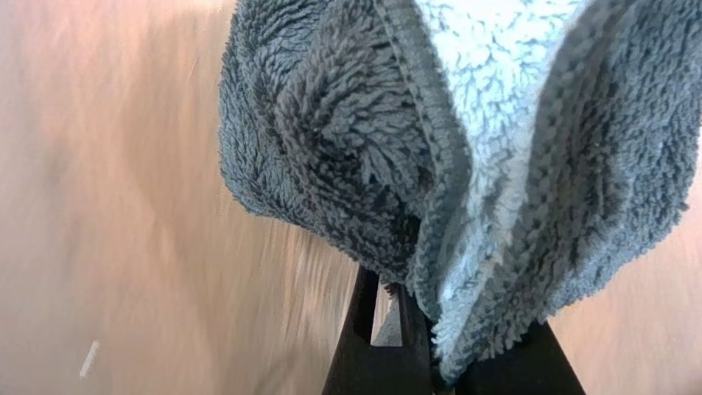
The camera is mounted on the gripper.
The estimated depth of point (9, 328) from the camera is 42.1 cm.
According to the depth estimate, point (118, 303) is 40.3 cm from the camera.
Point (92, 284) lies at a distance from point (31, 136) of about 12.3 cm.
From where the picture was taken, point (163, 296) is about 39.7 cm away.
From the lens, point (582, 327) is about 38.1 cm away.
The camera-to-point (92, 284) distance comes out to 39.9 cm.
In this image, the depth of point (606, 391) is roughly 40.3 cm.
